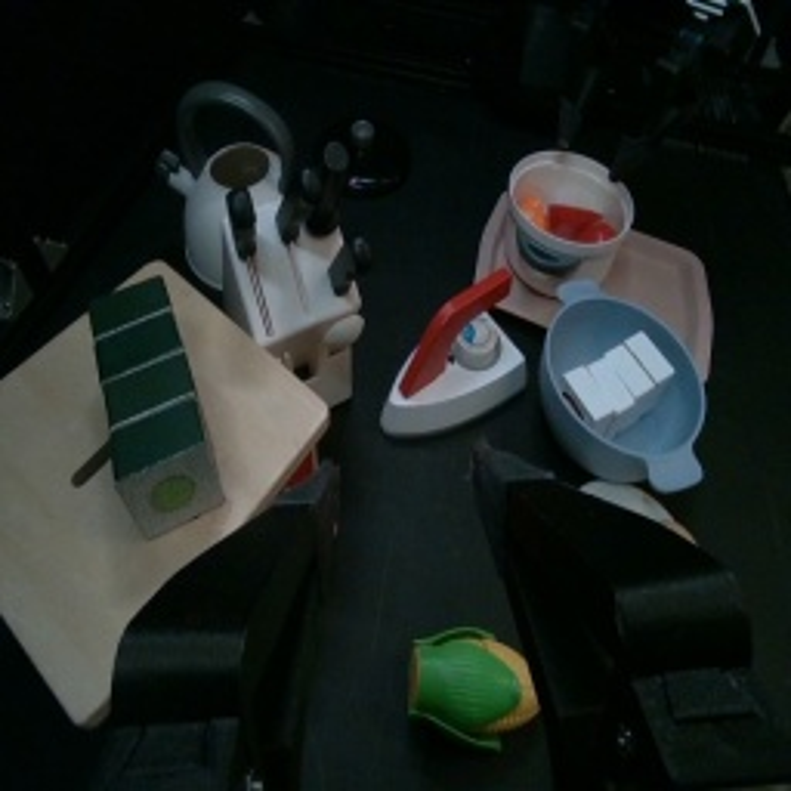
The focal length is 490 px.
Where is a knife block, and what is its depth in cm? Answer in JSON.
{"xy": [295, 264], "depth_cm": 35.2}
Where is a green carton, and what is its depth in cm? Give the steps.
Pixel: (149, 397)
Edge pixels: (110, 418), (197, 395)
Apparent span = √((197 - 110)² + (418 - 395)²) = 90 px
Actual span ≈ 4.5 cm
Distance from the camera = focal length · actual span / apparent span = 490 · 4.5 / 90 = 24.5 cm
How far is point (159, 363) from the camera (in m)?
0.272
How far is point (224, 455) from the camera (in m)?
0.288
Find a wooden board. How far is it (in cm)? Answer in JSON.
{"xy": [109, 526], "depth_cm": 26.5}
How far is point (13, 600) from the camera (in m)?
0.241
